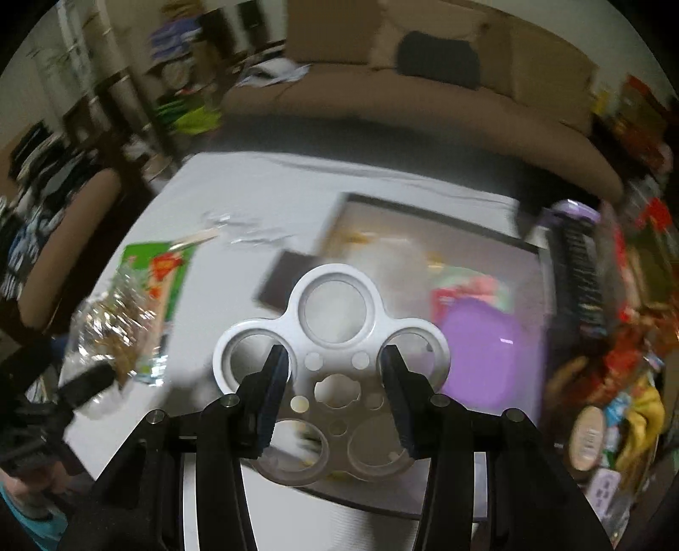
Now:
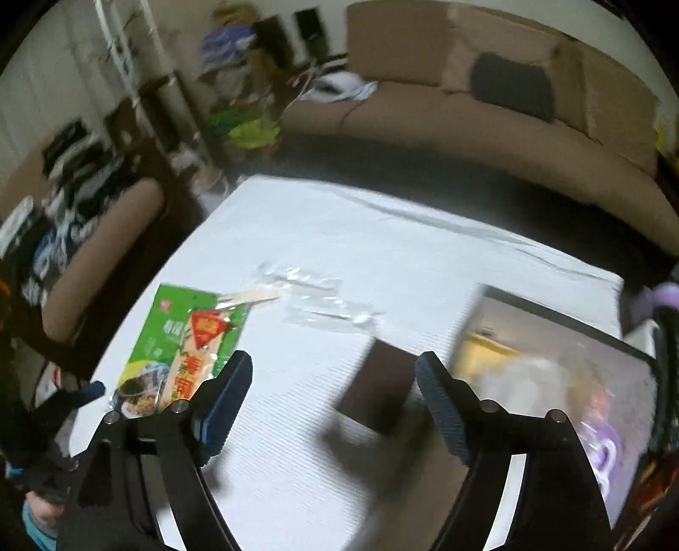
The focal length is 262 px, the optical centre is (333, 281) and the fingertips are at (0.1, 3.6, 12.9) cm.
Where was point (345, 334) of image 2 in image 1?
[266, 252]
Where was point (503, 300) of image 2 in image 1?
[367, 203]
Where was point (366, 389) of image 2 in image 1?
[275, 284]
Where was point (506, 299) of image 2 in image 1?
[369, 202]
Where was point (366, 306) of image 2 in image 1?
[281, 231]
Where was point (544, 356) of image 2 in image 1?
[406, 238]
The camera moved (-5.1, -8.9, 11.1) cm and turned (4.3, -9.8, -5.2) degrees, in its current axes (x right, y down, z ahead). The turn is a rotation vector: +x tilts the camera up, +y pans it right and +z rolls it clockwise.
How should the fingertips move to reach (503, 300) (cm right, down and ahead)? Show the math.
Match in image 1: (367, 203)
Lens distortion: too large to triangulate
Depth by eye ~ 20.6 cm
Right of the camera ~ 15.8 cm
Down from the camera ~ 1.7 cm
Offset = (right, down, depth) - fingertips = (15.8, 1.7, 20.6) - (0.1, 3.6, 12.9) = (15.7, -1.9, 7.7) cm
Would closing now pinch that exact spot? no
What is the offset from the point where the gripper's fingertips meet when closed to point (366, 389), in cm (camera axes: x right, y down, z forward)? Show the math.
Match in image 1: (275, 284)
Lens distortion: too large to triangulate
Depth by eye ~ 26.8 cm
Right of the camera ~ 3.6 cm
Down from the camera ~ 11.9 cm
Offset = (right, down, depth) - fingertips = (3.6, 11.9, 26.8) - (0.1, 3.6, 12.9) = (3.5, 8.3, 13.9) cm
Would closing now pinch that exact spot? no
